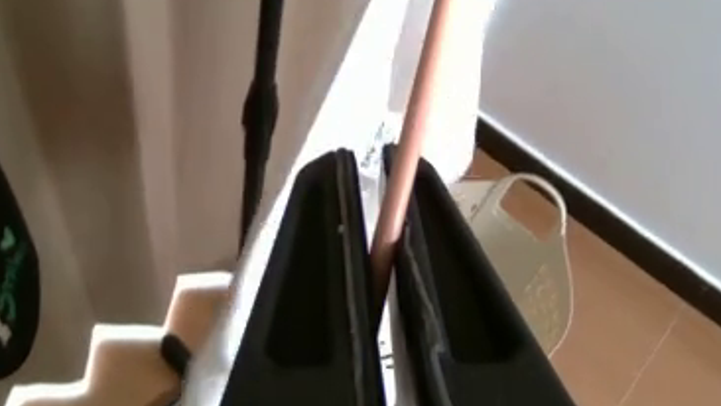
What distance separates point (631,267) from the camera (cm)? -> about 163 centimeters
Looking at this photo, is point (595,330) farther from the camera than point (97,67)? -> yes
Guess how far point (621,221) is from the lens. [cm] -> about 158 centimeters
